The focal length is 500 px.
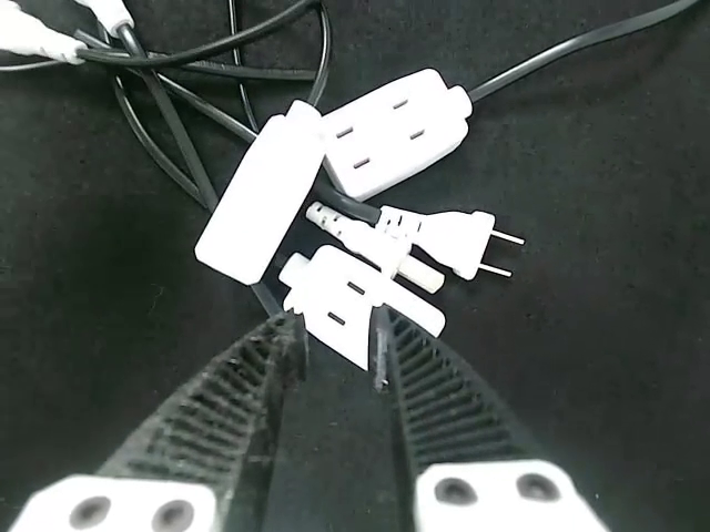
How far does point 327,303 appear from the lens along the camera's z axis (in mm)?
166

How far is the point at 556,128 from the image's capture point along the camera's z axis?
0.624 feet

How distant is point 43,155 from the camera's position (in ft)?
0.598

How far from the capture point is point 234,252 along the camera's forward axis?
0.145 metres

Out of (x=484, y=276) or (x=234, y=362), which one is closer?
(x=234, y=362)

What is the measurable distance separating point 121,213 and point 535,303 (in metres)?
0.153

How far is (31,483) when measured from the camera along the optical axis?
0.173 m

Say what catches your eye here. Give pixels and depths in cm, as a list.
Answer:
- long white block [260, 188]: 14.6 cm
- white multi-slot outlet block [394, 133]: 17.0 cm
- white two-prong plug [445, 238]: 17.1 cm

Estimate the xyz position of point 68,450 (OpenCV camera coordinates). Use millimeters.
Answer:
(-97, 66, 174)

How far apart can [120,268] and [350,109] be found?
9.8 centimetres

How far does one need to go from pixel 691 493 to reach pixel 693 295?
0.072 metres

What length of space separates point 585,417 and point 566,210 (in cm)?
7.5

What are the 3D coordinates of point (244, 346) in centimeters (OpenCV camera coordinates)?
(-2.4, 2.0, 11.7)

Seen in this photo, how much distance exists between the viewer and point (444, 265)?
18.4 centimetres

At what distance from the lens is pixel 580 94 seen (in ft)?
0.629

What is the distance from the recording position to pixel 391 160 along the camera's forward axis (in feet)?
0.557

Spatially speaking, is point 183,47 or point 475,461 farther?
point 183,47

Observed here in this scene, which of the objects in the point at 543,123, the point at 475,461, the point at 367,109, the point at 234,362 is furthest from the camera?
the point at 543,123
